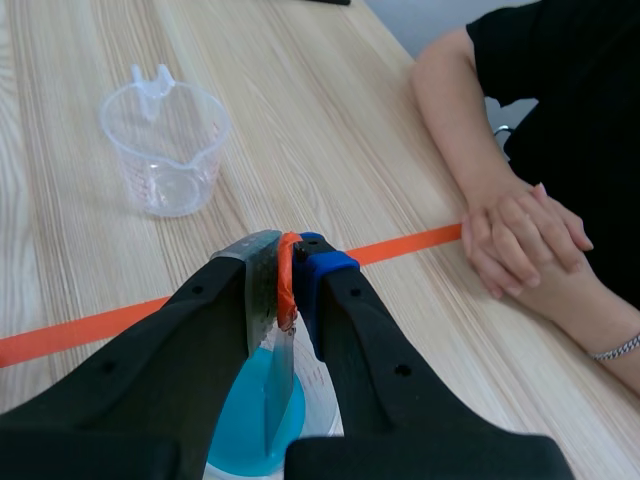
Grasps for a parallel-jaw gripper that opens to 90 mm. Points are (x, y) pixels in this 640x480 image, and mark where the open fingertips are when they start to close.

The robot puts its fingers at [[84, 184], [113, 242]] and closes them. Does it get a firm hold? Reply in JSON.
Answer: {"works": false, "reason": "misses"}

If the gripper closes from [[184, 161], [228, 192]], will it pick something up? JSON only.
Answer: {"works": true}

